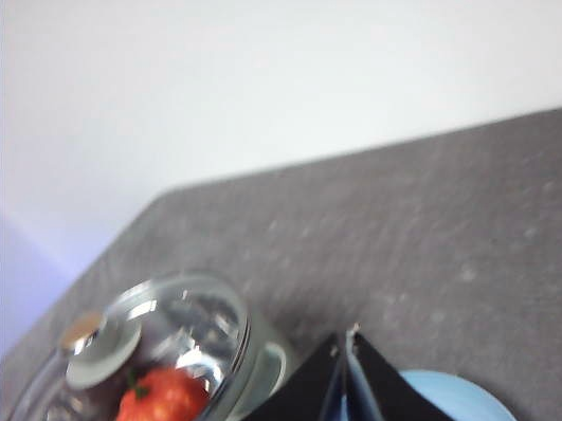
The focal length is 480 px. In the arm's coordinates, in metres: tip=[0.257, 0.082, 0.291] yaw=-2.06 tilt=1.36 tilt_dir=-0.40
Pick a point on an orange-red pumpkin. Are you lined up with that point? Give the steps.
Orange-red pumpkin: pixel (160, 402)
Going straight down, the gripper lands: below the picture
Gap right in the picture ≈ -0.234 m
Gap up in the picture ≈ 0.171 m
Picture right, in the arm's axes = (cos(yaw), sin(yaw)) = (cos(-2.06), sin(-2.06)) = (-0.470, -0.883)
Picture up, in the arm's axes = (-sin(yaw), cos(yaw)) = (0.883, -0.470)
Move = gap right · picture right + gap up · picture up = -0.234 · (-0.470, -0.883) + 0.171 · (0.883, -0.470) = (0.261, 0.126) m
Goal = tip + move = (0.257, 0.082) + (0.261, 0.126) = (0.518, 0.208) m
Distance to move = √(0.261² + 0.126²) = 0.290 m
Lined up (within 0.02 m)? 0.290 ≥ 0.02, so no
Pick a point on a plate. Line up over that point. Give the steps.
Plate: pixel (464, 406)
Going straight down, the gripper lands: below the picture
Gap right in the picture ≈ 0.013 m
Gap up in the picture ≈ 0.163 m
Picture right, in the arm's axes = (cos(yaw), sin(yaw)) = (cos(-2.06), sin(-2.06)) = (-0.470, -0.883)
Picture up, in the arm's axes = (-sin(yaw), cos(yaw)) = (0.883, -0.470)
Move = gap right · picture right + gap up · picture up = 0.013 · (-0.470, -0.883) + 0.163 · (0.883, -0.470) = (0.138, -0.088) m
Goal = tip + move = (0.257, 0.082) + (0.138, -0.088) = (0.395, -0.006) m
Distance to move = √(0.138² + (-0.088)²) = 0.164 m
Lined up already (within 0.02 m)? 0.164 ≥ 0.02, so no
